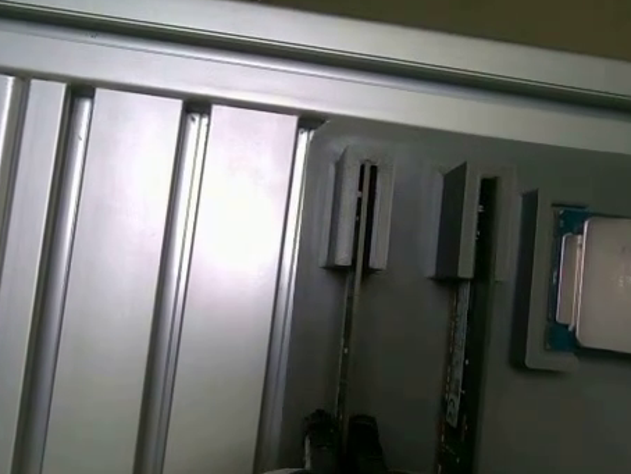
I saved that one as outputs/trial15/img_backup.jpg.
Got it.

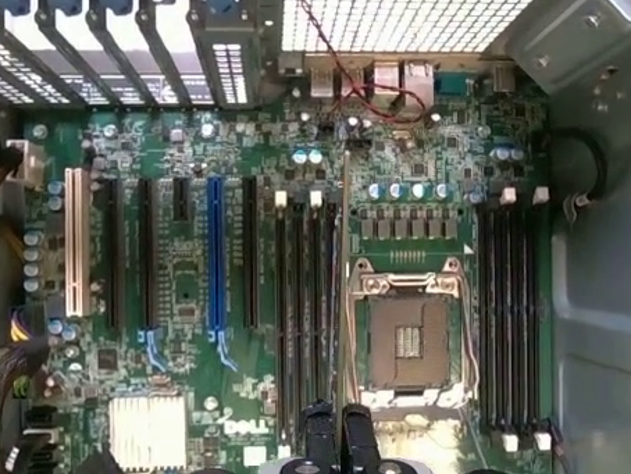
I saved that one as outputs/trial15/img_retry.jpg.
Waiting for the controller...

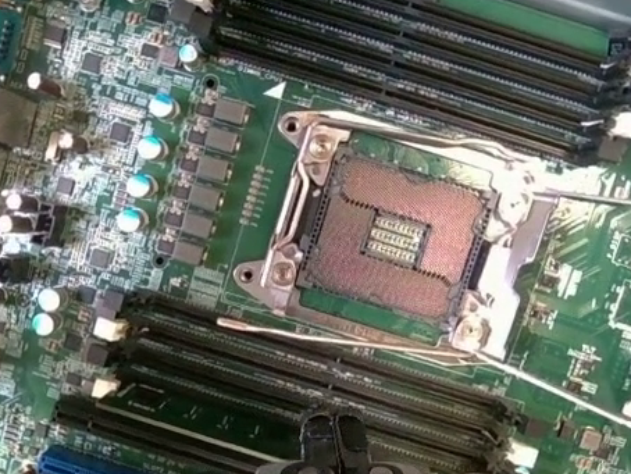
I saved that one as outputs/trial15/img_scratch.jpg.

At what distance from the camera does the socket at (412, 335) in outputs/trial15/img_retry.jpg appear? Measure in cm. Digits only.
33.4

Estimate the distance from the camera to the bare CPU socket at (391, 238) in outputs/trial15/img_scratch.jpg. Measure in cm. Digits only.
19.7

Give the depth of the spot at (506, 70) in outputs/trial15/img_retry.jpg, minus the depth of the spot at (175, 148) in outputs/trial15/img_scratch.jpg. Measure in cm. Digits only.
12.9

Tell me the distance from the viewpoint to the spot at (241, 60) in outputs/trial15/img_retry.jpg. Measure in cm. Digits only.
26.0

